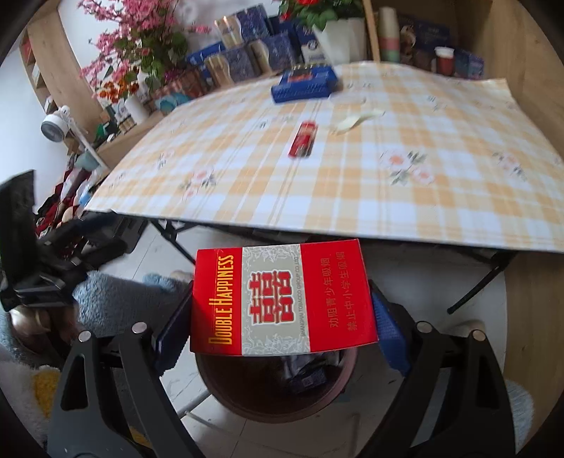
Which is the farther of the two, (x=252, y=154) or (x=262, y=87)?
(x=262, y=87)

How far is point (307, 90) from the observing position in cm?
36.6

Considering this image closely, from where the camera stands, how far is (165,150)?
43.0cm

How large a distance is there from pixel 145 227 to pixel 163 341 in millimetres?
1293

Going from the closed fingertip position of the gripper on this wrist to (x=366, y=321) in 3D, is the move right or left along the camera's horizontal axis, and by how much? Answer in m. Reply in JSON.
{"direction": "right", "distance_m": 0.037}

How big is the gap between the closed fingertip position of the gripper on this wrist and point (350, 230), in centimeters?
8.9

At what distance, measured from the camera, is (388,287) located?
593 millimetres

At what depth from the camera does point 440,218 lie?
0.542 ft

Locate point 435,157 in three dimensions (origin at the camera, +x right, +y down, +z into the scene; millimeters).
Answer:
(190, -85, 211)

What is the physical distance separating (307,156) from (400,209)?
5.30 inches

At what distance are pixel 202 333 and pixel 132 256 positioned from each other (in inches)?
47.84

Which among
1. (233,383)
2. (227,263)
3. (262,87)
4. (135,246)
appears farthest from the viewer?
(135,246)

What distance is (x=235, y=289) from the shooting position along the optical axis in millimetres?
100

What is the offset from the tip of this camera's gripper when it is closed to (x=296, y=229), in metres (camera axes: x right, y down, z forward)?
(0.012, -0.033, 0.073)

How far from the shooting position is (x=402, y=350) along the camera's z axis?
6.2 cm

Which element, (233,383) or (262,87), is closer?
(233,383)

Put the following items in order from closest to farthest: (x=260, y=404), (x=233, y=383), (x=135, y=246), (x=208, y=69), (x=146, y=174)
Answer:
(x=260, y=404) → (x=233, y=383) → (x=146, y=174) → (x=208, y=69) → (x=135, y=246)

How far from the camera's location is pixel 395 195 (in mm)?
195

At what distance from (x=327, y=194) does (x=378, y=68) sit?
1.733 feet

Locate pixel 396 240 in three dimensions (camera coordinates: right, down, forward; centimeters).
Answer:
(9.9, 1.3, 16.9)

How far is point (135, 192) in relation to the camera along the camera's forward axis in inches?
14.02

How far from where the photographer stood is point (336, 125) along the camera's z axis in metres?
0.297

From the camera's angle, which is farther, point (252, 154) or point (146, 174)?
point (146, 174)

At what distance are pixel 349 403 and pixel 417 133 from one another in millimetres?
637

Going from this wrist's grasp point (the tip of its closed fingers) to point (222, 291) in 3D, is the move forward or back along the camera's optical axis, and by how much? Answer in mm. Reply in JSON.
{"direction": "back", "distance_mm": 30}

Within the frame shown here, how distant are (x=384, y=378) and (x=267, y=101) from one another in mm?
765

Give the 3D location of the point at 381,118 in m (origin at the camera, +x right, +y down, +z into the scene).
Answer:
(0.156, -0.168, 0.285)
